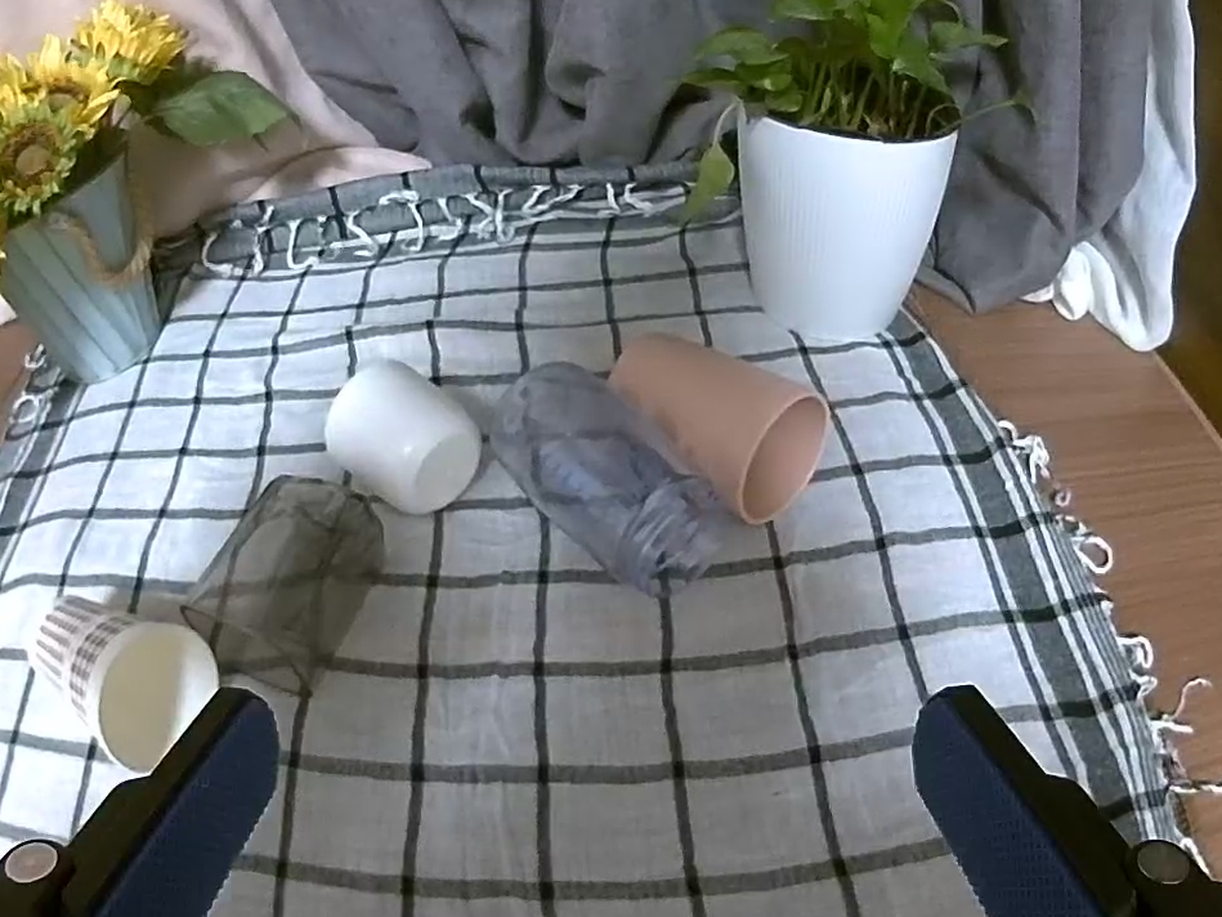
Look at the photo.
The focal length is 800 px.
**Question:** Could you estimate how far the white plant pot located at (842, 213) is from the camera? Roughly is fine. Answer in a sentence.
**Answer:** In camera coordinates, the white plant pot located at (842, 213) has a depth of 0.43 m.

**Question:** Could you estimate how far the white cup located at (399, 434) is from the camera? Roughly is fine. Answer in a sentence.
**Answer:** In camera coordinates, the white cup located at (399, 434) has a depth of 0.39 m.

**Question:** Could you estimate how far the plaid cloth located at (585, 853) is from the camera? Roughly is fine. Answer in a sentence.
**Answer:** In camera coordinates, the plaid cloth located at (585, 853) has a depth of 0.30 m.

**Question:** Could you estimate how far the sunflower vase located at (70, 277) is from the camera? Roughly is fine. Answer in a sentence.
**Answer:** In camera coordinates, the sunflower vase located at (70, 277) has a depth of 0.46 m.

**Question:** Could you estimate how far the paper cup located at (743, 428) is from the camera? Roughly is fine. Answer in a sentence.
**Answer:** In camera coordinates, the paper cup located at (743, 428) has a depth of 0.37 m.

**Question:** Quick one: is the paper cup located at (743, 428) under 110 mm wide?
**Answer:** yes

